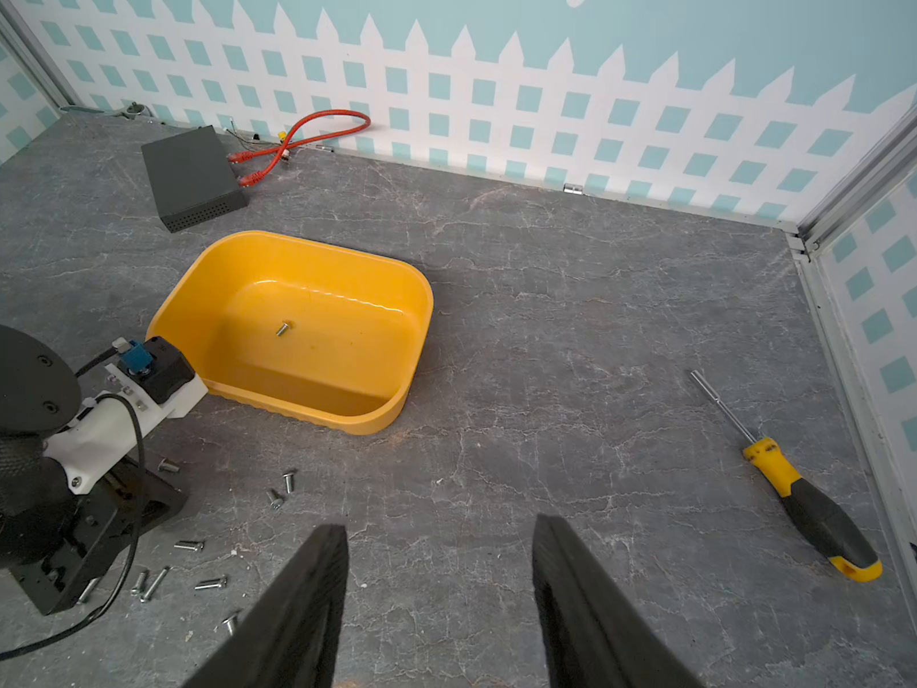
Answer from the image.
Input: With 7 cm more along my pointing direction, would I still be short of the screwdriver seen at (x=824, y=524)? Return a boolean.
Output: true
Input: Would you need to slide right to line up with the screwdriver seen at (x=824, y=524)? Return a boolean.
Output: true
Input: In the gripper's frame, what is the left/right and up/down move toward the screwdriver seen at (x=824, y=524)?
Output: right: 30.8 cm, down: 17.9 cm
